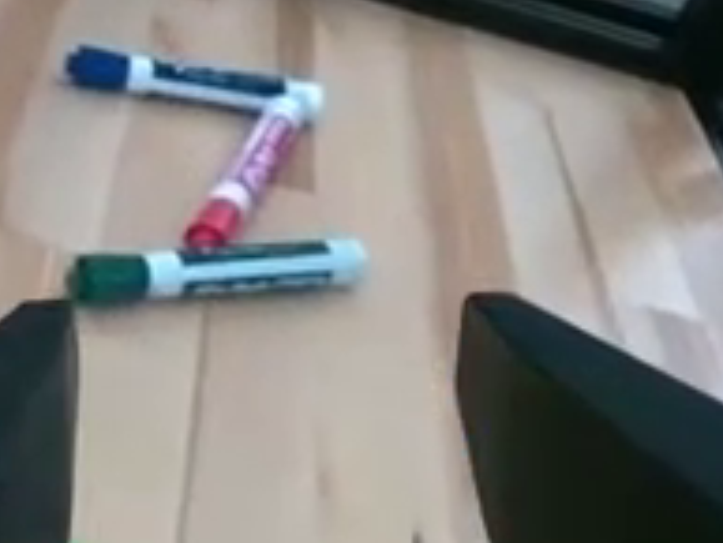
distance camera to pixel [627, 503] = 3.2 in
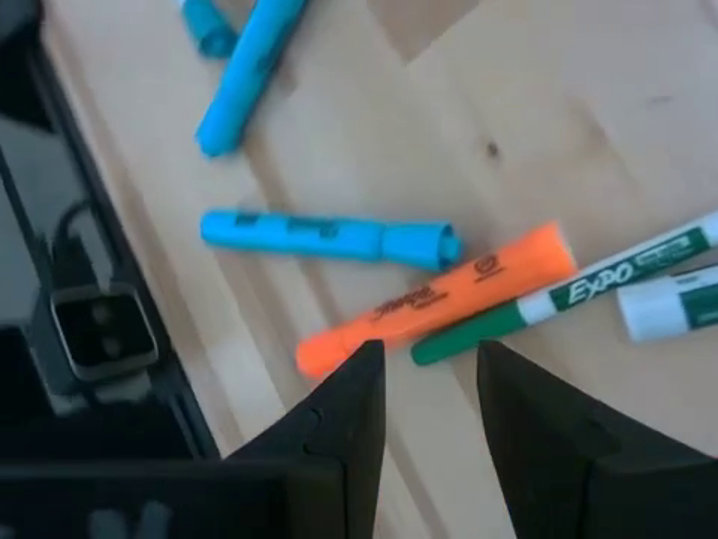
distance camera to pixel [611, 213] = 6.2 in
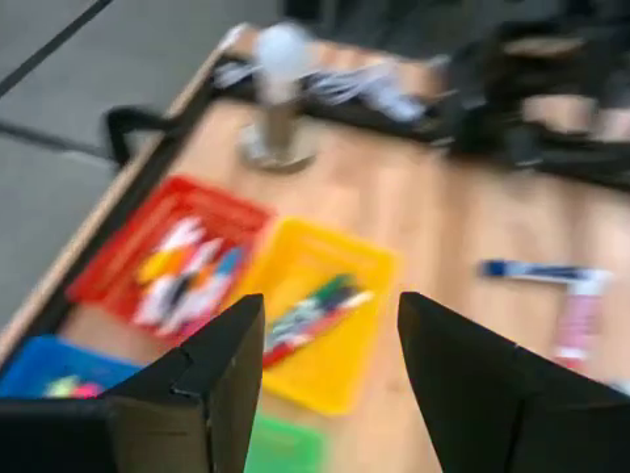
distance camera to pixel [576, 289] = 17.2 in
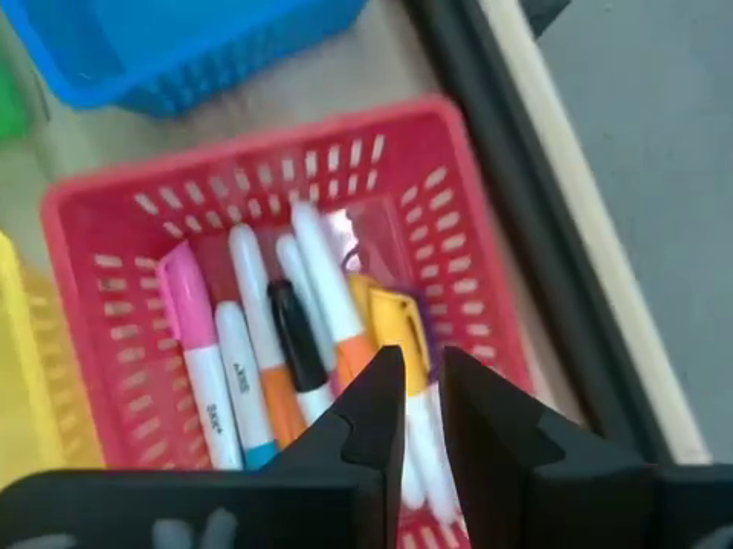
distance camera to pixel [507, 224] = 7.5 in
